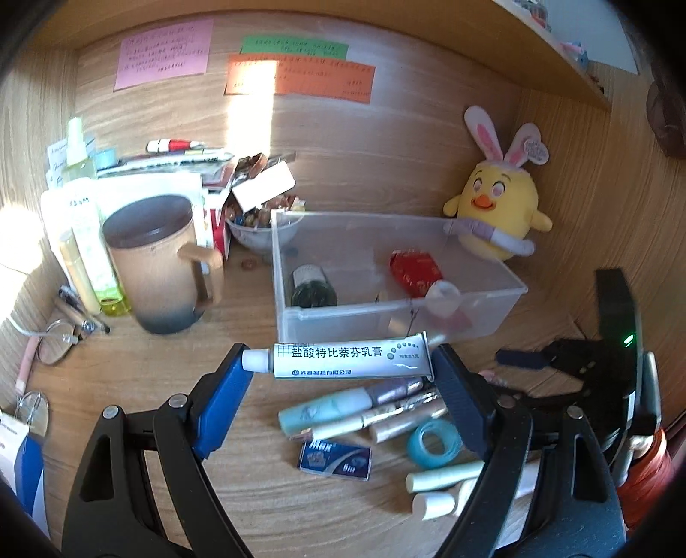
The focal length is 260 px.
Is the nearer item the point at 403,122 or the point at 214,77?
the point at 214,77

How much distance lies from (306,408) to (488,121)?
0.497 metres

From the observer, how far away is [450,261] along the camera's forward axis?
0.369 m

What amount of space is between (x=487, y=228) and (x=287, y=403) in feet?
1.166

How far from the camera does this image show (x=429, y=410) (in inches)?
7.19

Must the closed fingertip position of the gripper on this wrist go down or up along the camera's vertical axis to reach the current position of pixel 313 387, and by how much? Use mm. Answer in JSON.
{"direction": "down", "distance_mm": 57}

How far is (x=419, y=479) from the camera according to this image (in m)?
0.135

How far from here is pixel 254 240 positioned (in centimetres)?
31.0

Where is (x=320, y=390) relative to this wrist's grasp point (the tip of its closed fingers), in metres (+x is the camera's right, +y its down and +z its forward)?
(-0.018, 0.059, 0.074)

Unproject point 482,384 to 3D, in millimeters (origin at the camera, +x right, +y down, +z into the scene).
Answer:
(49, 37, 77)

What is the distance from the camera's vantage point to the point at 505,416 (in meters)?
0.059

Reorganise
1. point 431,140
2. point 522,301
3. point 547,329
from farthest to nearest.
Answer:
point 431,140 > point 522,301 > point 547,329

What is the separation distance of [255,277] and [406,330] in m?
0.190

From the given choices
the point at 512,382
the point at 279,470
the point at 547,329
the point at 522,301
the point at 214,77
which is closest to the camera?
the point at 279,470

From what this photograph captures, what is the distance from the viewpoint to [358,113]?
1.111 ft

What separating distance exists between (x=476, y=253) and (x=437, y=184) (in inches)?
7.76

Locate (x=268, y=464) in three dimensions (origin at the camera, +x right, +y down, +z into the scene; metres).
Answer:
(-0.052, 0.132, 0.146)

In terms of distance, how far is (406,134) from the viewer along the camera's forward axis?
1.240 ft

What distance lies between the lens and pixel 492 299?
224mm

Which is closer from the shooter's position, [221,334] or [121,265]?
[121,265]

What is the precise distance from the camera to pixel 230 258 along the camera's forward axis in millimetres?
331

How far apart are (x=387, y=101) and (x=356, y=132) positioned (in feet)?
0.235

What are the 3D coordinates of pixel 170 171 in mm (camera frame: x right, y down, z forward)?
(-165, -101, 198)

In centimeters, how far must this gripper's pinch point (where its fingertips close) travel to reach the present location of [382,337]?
9.1

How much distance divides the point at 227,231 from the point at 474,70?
49.3 cm

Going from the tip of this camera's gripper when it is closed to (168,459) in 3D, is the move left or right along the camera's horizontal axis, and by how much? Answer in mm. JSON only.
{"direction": "left", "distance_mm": 43}

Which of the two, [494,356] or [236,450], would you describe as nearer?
[236,450]
